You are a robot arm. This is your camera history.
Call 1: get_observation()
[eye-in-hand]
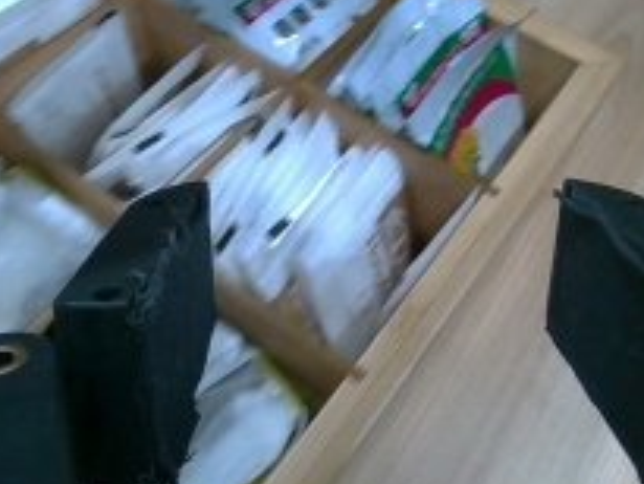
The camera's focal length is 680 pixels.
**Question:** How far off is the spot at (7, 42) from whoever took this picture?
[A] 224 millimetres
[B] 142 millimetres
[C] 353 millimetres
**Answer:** [A]

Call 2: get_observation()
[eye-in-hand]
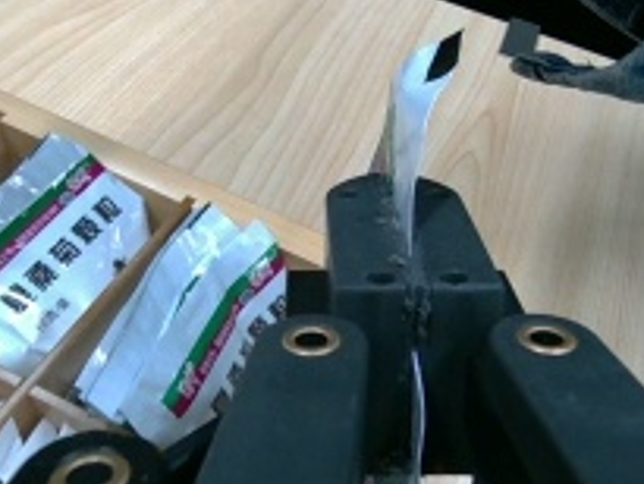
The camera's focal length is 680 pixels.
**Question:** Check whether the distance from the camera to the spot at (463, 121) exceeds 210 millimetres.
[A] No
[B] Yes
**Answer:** [B]

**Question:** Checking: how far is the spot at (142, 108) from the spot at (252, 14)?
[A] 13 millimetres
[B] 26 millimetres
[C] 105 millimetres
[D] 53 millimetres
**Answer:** [C]

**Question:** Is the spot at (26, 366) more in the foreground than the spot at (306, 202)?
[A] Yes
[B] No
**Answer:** [A]

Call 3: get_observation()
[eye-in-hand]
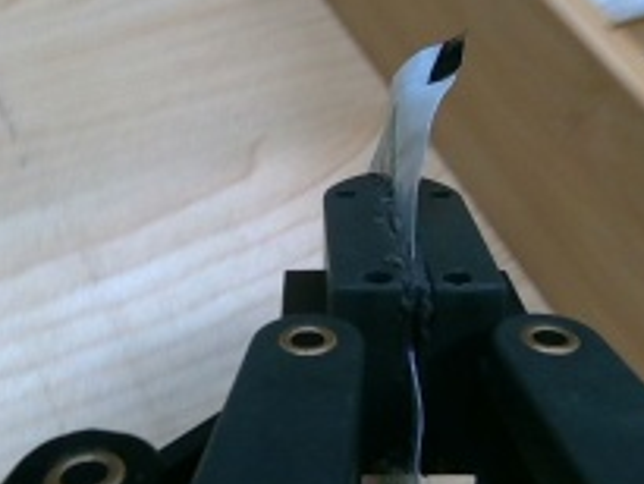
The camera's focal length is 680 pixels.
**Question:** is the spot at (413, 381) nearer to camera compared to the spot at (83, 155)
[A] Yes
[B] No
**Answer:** [A]

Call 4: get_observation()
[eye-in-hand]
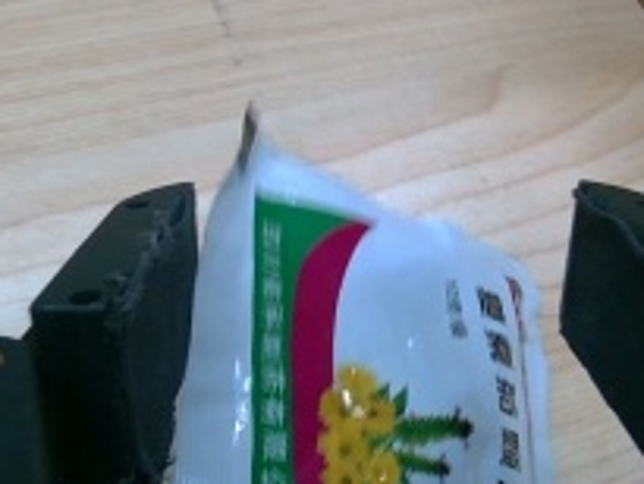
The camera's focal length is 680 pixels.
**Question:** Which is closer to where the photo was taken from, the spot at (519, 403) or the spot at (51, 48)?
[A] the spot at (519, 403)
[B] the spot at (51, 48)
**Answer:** [A]

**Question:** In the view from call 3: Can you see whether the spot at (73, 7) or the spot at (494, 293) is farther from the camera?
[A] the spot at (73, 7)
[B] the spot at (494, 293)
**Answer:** [A]

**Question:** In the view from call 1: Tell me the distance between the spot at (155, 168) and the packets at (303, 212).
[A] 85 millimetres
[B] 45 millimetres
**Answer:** [B]

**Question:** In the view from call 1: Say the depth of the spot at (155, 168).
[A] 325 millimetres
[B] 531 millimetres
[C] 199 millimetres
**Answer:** [C]

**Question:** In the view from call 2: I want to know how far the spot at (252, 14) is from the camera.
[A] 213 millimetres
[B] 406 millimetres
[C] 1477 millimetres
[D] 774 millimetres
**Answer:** [B]

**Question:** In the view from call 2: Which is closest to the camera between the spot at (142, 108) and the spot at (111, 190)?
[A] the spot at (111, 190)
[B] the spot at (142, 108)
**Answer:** [A]

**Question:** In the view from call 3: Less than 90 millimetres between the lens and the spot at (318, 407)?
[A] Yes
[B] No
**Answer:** [A]

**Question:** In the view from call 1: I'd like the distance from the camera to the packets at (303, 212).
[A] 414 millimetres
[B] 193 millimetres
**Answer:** [B]

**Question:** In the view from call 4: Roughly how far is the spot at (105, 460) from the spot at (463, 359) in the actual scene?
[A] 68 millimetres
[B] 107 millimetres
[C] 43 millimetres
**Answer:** [A]

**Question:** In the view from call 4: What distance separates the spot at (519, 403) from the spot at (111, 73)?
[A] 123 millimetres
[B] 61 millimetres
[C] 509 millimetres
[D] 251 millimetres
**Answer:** [A]

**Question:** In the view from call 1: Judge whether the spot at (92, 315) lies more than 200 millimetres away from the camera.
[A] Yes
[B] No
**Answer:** [B]

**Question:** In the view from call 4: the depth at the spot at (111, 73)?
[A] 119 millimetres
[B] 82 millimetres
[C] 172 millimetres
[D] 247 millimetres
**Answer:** [C]

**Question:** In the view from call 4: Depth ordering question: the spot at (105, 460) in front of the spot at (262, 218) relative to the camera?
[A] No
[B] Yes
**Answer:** [B]

